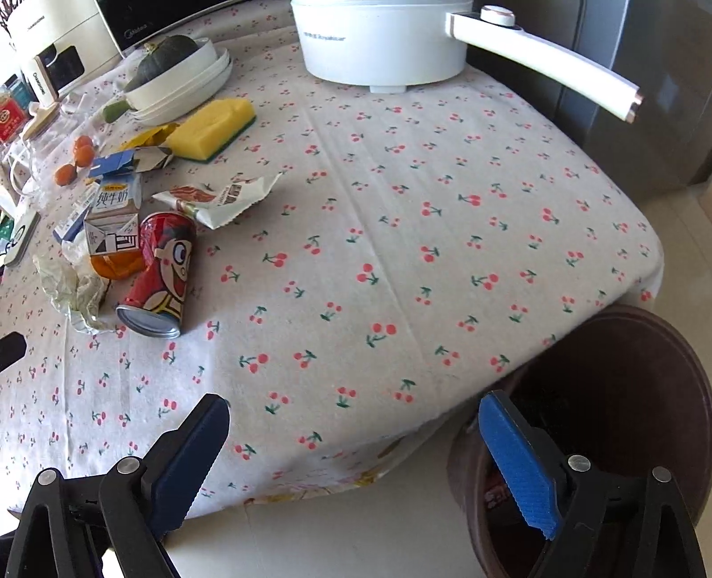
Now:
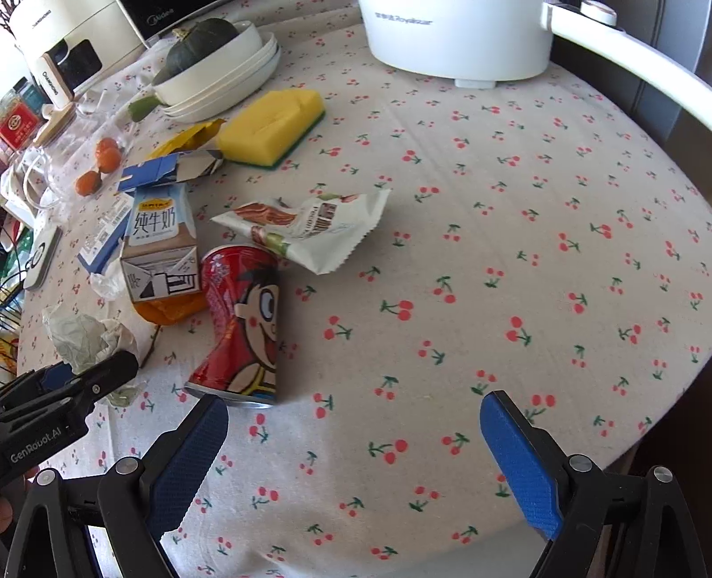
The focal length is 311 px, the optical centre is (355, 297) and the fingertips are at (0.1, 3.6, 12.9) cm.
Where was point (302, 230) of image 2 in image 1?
[215, 204]
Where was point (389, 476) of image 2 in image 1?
[252, 383]
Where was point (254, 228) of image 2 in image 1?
[178, 201]
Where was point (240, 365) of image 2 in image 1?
[153, 290]
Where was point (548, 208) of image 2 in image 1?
[419, 183]
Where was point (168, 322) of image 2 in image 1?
[116, 277]
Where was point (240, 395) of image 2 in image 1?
[152, 314]
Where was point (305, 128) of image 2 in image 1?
[236, 130]
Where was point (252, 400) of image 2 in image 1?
[164, 325]
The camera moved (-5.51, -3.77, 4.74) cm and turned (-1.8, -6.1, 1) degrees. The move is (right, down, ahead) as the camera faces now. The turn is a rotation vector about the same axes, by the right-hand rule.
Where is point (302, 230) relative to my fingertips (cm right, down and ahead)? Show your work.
Match in image 1: (215, 204)
Lens distortion: too large to triangulate
Depth by eye ≈ 17.6 cm
Right of the camera = (x - centre x) × depth / focal length = (302 - 355) × 17.6 / 311 = -3.0 cm
Down from the camera = (y - centre y) × depth / focal length = (230 - 297) × 17.6 / 311 = -3.8 cm
Offset = (right, down, depth) - fingertips = (-3.0, -3.8, 17.6) - (0.1, 3.6, 12.9) = (-3.1, -7.4, 4.7) cm
Between the fingers? no
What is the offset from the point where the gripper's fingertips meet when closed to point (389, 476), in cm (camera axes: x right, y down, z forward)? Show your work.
Match in image 1: (252, 383)
Lens distortion: too large to triangulate
Depth by eye ≈ 12.4 cm
Right of the camera ≈ 1.6 cm
Down from the camera ≈ 8.1 cm
Offset = (right, down, depth) - fingertips = (1.6, 8.1, 12.4) - (0.1, 3.6, 12.9) = (1.5, 4.5, -0.5) cm
Between the fingers? no
